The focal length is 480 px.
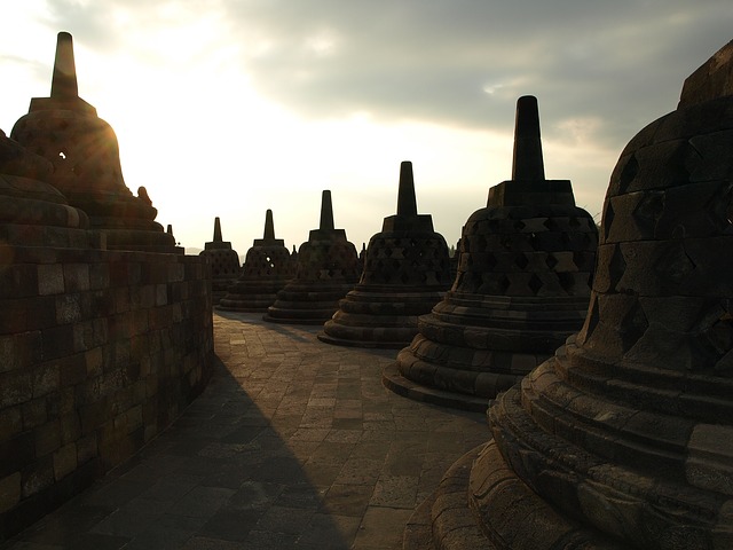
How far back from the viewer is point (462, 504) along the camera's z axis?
291cm

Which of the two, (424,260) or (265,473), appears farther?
(424,260)

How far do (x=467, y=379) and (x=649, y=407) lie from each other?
413cm

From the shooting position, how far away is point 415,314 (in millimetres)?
10875

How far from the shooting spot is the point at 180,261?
6.29 m

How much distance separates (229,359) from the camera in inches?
365

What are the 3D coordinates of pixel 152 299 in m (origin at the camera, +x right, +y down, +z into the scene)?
(-2.39, 0.28, 5.35)

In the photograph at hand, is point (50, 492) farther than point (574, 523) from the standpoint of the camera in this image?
Yes

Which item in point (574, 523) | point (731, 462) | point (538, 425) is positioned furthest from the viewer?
point (538, 425)

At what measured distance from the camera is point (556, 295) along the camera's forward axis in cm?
662

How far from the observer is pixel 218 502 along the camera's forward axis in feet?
12.1

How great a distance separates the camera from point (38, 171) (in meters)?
4.61

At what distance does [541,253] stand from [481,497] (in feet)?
15.2

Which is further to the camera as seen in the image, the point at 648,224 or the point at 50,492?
the point at 50,492

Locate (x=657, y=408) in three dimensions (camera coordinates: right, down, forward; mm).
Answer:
(1276, 584, 2092)

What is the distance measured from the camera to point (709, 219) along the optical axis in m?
2.13

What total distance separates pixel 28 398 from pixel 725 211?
442cm

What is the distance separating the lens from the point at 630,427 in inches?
81.7

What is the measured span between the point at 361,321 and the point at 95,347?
7.00m

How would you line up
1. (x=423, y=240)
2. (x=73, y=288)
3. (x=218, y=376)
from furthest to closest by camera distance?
(x=423, y=240), (x=218, y=376), (x=73, y=288)

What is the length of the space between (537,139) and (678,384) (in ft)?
18.7

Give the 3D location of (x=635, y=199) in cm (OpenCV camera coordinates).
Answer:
(137, -38, 244)

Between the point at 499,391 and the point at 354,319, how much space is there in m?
5.40
